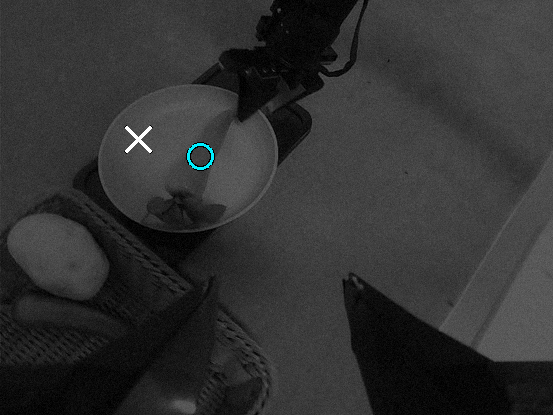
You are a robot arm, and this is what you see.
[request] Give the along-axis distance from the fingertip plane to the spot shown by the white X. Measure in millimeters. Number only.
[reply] 376
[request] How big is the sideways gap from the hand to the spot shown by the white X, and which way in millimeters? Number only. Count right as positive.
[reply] -178
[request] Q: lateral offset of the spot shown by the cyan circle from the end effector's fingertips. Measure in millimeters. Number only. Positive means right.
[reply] -94
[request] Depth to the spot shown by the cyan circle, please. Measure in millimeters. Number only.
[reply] 440
